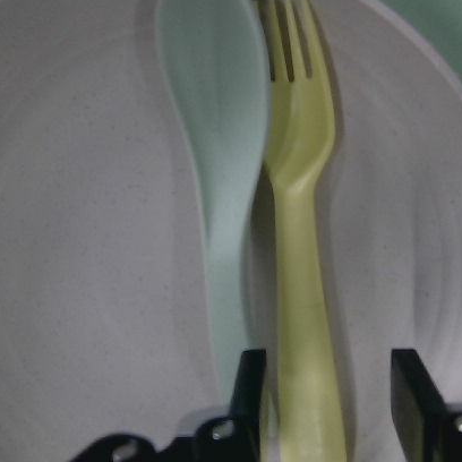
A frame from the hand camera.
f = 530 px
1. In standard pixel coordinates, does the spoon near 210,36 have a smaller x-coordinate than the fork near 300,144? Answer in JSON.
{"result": "yes"}
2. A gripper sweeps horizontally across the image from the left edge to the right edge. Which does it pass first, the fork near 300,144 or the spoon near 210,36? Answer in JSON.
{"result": "the spoon"}
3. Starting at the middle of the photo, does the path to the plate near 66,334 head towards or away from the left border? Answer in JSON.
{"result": "towards"}
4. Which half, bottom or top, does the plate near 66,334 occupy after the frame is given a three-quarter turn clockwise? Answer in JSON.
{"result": "bottom"}
